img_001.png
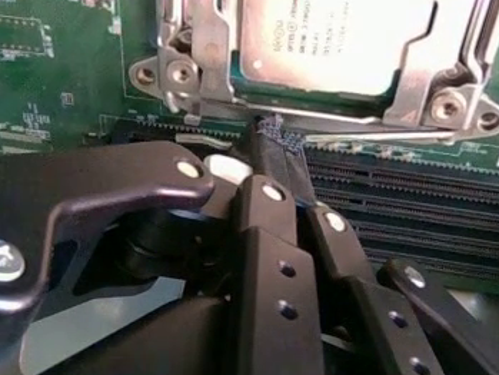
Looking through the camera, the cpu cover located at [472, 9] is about 0.13 meters away.
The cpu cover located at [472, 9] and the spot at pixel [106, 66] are 0.10 meters apart.
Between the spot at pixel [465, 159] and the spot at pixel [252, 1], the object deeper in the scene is the spot at pixel [465, 159].
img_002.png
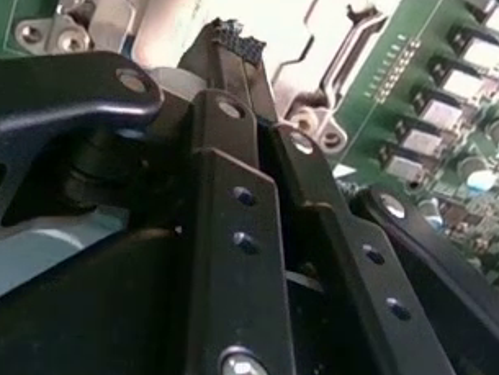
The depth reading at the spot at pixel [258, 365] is 0.07 meters.
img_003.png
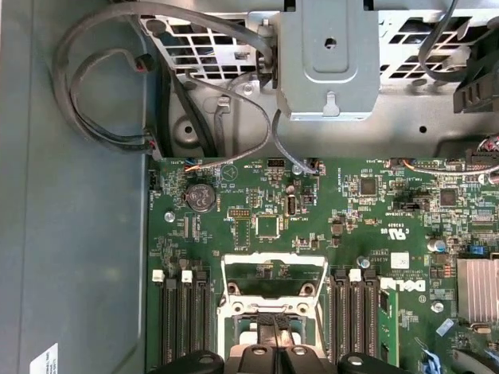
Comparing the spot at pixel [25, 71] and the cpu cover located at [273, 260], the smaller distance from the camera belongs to the spot at pixel [25, 71].
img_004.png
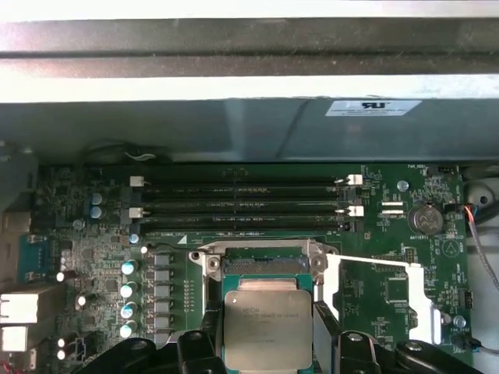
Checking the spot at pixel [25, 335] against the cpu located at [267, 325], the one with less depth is the cpu located at [267, 325].
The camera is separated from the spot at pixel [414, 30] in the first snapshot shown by 0.13 meters.
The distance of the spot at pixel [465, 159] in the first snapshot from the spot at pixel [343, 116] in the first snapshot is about 0.04 meters.
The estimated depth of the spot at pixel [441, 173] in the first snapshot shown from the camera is 0.16 meters.
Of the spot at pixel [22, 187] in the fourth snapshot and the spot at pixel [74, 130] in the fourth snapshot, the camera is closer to the spot at pixel [74, 130] in the fourth snapshot.
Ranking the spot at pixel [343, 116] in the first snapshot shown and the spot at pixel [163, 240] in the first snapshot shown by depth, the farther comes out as the spot at pixel [343, 116] in the first snapshot shown.
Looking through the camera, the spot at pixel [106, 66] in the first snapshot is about 0.16 meters away.
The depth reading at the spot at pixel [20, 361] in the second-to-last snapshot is 0.11 meters.
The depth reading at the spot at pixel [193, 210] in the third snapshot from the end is 0.09 meters.
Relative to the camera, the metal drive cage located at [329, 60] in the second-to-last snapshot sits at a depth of 0.15 meters.
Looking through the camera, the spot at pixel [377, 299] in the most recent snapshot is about 0.21 meters away.
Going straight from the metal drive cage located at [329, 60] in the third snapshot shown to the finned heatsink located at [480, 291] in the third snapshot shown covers 0.19 meters.
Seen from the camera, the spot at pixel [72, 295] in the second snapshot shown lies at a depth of 0.07 meters.
